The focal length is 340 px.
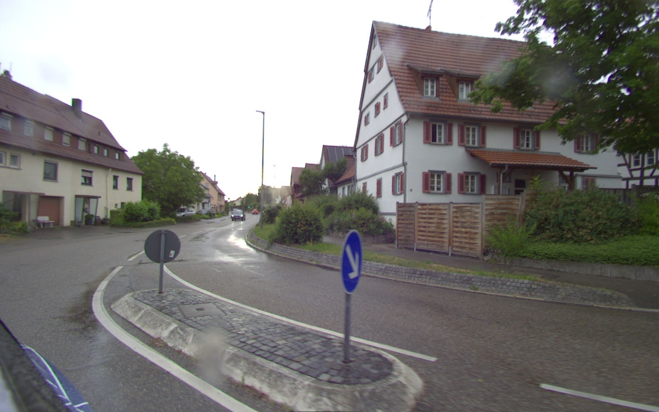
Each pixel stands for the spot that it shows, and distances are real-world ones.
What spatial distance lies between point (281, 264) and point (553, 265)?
9867mm

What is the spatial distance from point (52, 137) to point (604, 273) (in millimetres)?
32871

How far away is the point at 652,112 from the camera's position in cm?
974

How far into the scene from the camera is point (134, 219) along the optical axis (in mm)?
28938

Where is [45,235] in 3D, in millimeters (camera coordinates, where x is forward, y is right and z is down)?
(21221, -17301, 1859)

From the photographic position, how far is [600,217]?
9.54 meters

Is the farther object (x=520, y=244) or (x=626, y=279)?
(x=520, y=244)

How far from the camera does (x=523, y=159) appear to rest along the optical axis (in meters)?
16.1

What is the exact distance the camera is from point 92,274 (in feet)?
30.0

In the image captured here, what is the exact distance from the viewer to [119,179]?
32816mm

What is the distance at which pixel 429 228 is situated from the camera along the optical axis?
43.4 ft

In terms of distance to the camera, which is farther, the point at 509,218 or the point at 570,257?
the point at 509,218

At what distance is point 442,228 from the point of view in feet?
42.0

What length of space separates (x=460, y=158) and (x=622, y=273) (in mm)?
9253

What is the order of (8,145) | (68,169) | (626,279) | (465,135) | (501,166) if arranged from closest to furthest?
(626,279)
(501,166)
(465,135)
(8,145)
(68,169)

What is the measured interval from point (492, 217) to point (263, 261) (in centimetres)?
809

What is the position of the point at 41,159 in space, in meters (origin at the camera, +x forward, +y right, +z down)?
(23.50, -19.44, -3.04)

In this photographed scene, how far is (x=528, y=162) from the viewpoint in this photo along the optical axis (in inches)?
616

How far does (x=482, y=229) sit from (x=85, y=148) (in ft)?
104

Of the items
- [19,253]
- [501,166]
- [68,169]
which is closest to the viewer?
[19,253]

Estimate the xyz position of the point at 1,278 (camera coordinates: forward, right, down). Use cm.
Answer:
(803, -758, 169)

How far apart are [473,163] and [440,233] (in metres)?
6.16

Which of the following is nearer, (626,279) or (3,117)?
(626,279)
